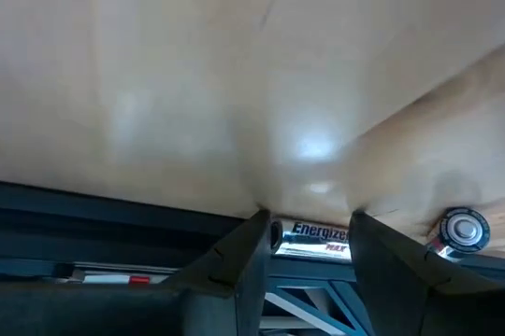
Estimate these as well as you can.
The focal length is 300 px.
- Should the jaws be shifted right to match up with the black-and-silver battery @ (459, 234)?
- Yes.
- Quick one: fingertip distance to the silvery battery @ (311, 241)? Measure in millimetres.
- About 9 mm.
